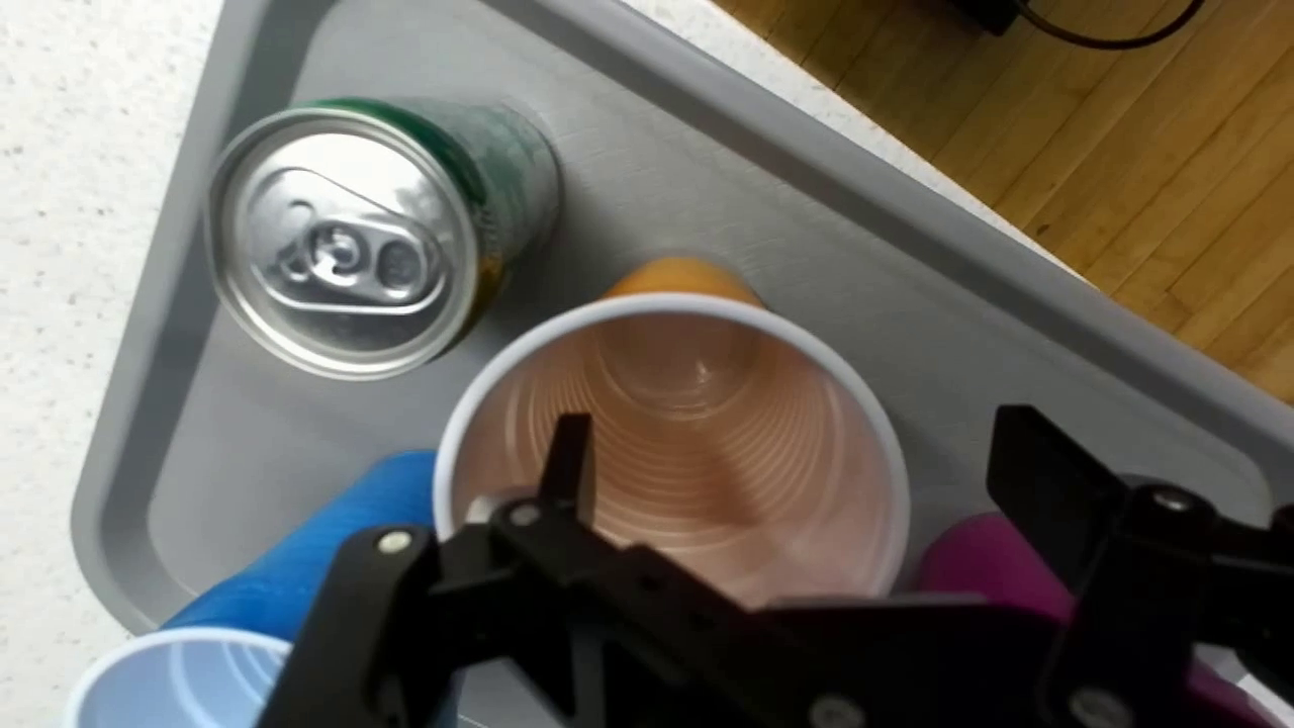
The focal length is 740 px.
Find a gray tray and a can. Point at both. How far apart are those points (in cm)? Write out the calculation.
Gray tray: pixel (703, 170), depth ≈ 23.7 cm
Can: pixel (384, 198), depth ≈ 14.2 cm
Difference in the image plane ≈ 7.4 cm
Depth difference = 23.7 − 14.2 = 9.5 cm
Distance = √(difference in the image plane² + depth difference²) = √(7.4² + 9.5²) = 12.0 cm
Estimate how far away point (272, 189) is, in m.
0.14
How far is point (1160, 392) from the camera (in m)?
0.25
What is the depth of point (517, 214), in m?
0.17
